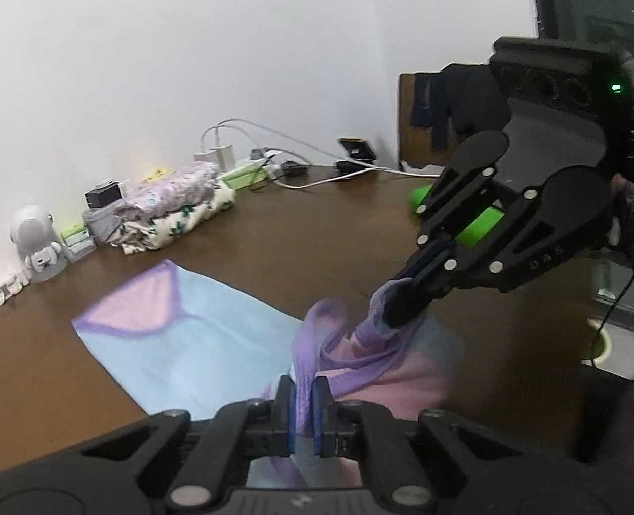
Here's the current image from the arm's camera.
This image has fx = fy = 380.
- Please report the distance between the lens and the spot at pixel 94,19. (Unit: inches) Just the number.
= 21.1
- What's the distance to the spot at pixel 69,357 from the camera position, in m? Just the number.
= 0.334
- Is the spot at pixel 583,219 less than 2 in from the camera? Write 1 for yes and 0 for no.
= 0
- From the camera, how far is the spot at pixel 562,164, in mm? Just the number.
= 175
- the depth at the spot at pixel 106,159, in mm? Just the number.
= 646
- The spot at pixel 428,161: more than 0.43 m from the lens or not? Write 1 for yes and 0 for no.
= 1
